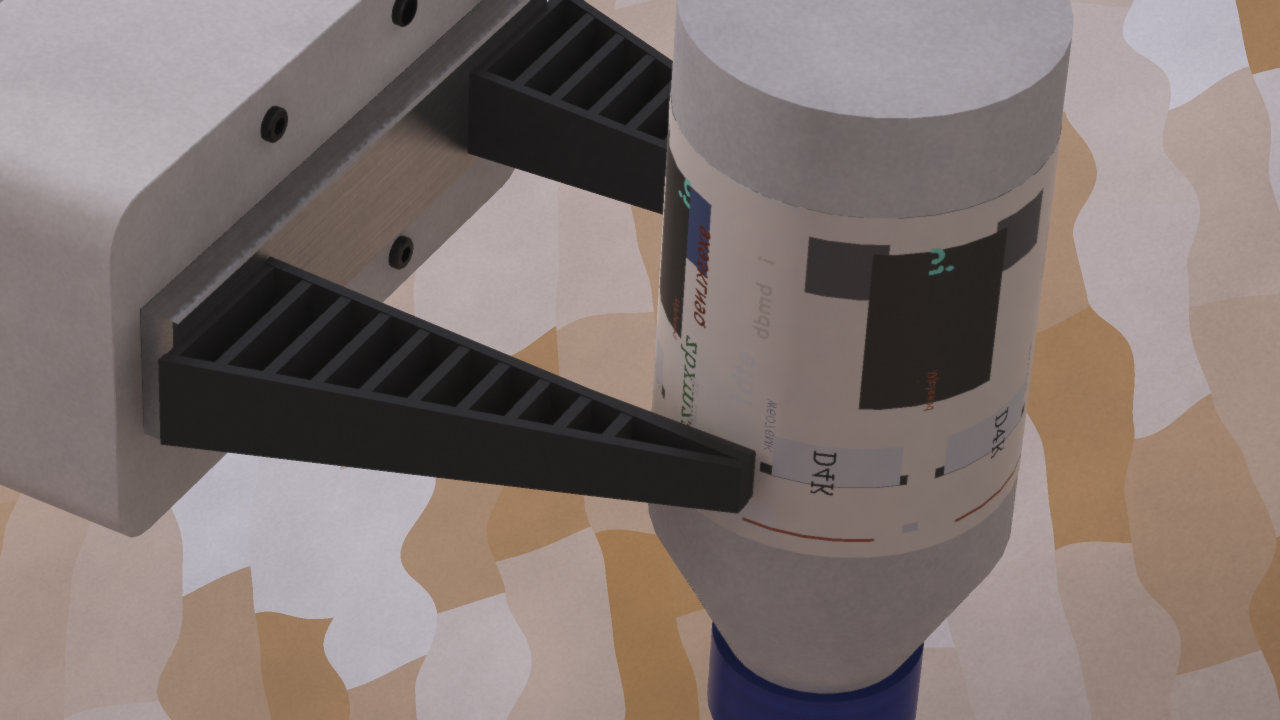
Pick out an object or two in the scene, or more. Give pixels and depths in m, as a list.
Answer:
- bottle [852, 324]: 0.561 m

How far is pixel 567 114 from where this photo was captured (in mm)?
634

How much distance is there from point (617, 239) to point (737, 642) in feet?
0.974

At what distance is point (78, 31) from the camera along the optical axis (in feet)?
1.984

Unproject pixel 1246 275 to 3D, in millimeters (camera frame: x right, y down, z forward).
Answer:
(114, -16, 837)

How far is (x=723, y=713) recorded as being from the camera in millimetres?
625

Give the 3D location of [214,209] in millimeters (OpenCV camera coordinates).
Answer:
(-57, -20, 596)

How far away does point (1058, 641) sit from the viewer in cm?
79.1

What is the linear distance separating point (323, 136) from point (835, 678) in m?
0.103

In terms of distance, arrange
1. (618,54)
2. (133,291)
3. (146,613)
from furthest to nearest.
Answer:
(146,613)
(618,54)
(133,291)

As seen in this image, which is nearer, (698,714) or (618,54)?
(618,54)

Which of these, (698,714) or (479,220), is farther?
(479,220)

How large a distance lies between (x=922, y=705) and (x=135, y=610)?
0.170m

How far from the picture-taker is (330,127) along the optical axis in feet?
2.029

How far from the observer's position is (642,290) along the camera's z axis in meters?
0.887

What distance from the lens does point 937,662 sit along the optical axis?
0.797 metres

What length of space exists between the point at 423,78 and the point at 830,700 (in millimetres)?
105

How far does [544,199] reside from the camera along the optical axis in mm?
915
